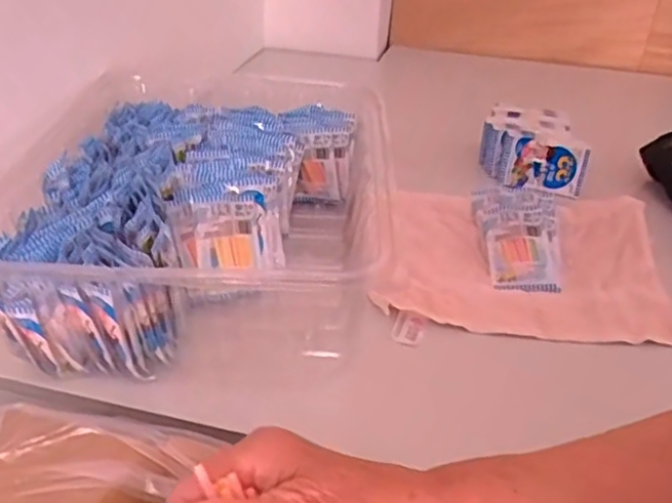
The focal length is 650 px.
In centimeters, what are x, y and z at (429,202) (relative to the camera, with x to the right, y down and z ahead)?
(10.6, -5.6, 74.4)

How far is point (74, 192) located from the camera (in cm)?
60.5

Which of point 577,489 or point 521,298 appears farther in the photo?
point 521,298

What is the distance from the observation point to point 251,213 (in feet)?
2.187

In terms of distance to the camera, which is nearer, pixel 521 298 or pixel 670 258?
pixel 521 298

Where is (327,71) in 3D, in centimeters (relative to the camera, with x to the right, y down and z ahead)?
(-1.7, -37.2, 134.3)

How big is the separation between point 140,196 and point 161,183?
0.048 meters

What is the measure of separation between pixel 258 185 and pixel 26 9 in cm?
28.6

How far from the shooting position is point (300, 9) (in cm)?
144.8

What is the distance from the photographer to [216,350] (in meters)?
0.564

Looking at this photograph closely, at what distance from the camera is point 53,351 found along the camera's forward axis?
0.523 m

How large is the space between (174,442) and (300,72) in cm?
99.8

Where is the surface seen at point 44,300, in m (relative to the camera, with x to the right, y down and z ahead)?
(-0.225, 0.038, 0.503)

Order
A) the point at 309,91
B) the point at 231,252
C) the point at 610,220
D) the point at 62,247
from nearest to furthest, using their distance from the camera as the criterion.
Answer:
the point at 62,247 → the point at 231,252 → the point at 610,220 → the point at 309,91

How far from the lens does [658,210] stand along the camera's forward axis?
0.833 meters

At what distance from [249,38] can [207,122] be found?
2.723ft

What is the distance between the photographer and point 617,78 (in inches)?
55.60

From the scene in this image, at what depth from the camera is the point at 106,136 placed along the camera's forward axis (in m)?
0.714

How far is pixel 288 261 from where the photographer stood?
27.88 inches

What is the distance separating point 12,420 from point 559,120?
2.488ft

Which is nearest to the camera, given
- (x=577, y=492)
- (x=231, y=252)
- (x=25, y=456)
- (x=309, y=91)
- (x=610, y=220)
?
(x=577, y=492)

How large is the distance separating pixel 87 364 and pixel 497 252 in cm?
42.1

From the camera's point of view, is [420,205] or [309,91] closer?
[420,205]
